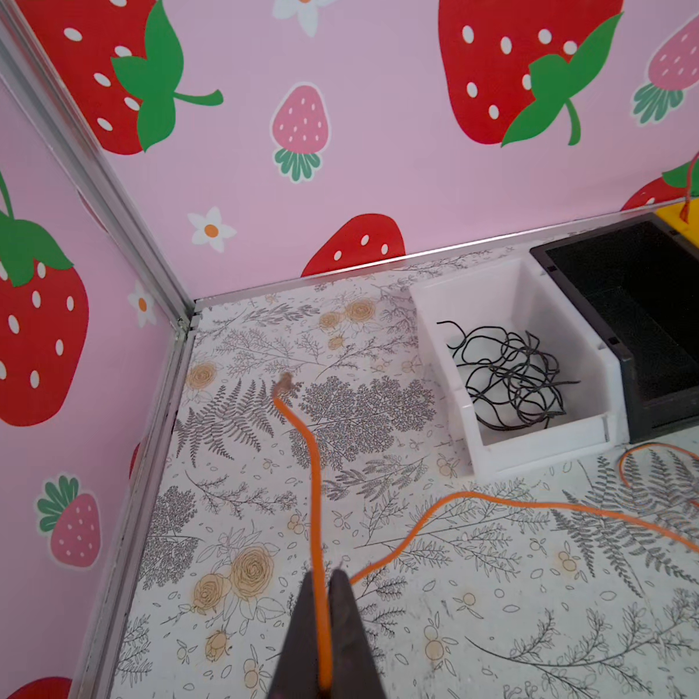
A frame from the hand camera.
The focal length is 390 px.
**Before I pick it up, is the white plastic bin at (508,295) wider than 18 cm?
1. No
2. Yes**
1

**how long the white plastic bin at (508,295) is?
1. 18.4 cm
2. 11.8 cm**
1

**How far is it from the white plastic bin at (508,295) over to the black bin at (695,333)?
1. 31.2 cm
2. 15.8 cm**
2

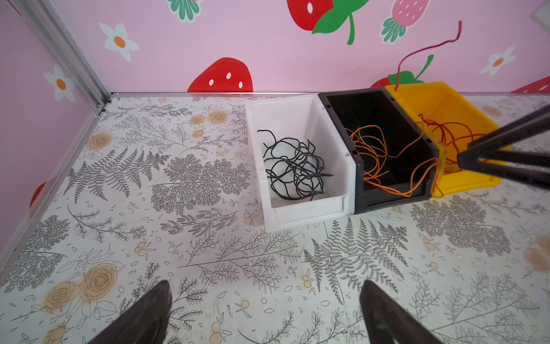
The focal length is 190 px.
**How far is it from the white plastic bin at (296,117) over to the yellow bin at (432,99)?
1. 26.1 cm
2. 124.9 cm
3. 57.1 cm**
1

